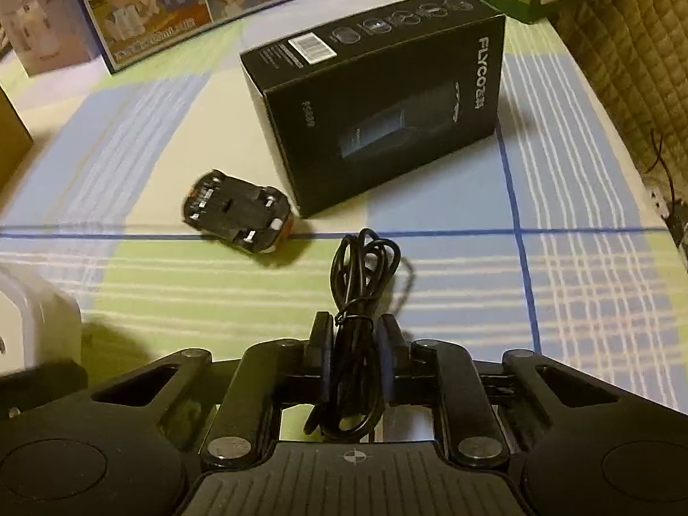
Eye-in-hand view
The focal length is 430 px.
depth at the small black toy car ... 0.200 meters
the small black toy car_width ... 0.031 meters
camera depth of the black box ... 0.184 meters
